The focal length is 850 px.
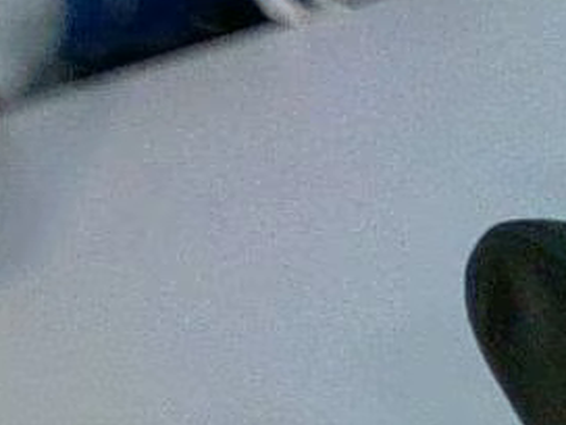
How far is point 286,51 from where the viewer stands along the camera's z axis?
0.791 meters

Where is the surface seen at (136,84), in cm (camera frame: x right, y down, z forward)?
(-14.5, -12.6, 82.5)

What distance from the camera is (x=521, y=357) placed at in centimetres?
10.1

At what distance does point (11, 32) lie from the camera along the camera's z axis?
97.5 cm

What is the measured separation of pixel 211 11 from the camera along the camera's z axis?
89.4 centimetres

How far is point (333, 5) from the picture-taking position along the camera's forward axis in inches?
33.54

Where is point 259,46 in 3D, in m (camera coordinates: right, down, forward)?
(-0.024, -0.159, 0.817)

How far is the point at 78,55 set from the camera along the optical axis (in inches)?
37.55

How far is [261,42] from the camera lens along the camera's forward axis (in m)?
0.826

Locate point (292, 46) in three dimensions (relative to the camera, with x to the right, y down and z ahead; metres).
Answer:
(0.008, -0.154, 0.796)

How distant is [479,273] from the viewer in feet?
0.358

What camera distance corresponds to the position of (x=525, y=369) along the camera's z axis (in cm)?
10.0
